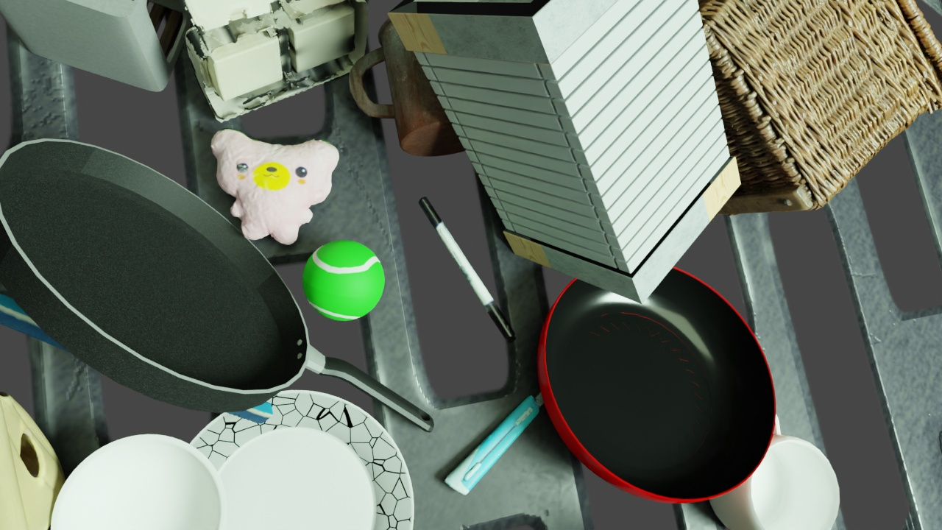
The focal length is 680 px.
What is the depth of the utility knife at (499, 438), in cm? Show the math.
Edges: (542, 398), (452, 489)
Physical size across the view ≈ 10.9 cm
Size in the image = √((542 − 452)² + (489 − 398)²) = 128 px
Depth = focal length × physical size / size in the image = 680 × 10.9 / 128 = 57.9 cm
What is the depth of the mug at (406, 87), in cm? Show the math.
Edges: (387, 19), (460, 152)
Physical size across the view ≈ 13.2 cm
Size in the image = √((460 − 387)² + (152 − 19)²) = 152 px
Depth = focal length × physical size / size in the image = 680 × 13.2 / 152 = 59.1 cm
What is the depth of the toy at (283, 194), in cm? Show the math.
Edges: (212, 153), (340, 153)
Physical size across the view ≈ 10.5 cm
Size in the image = 340 − 212 = 128 px
Depth = focal length × physical size / size in the image = 680 × 10.5 / 128 = 55.8 cm
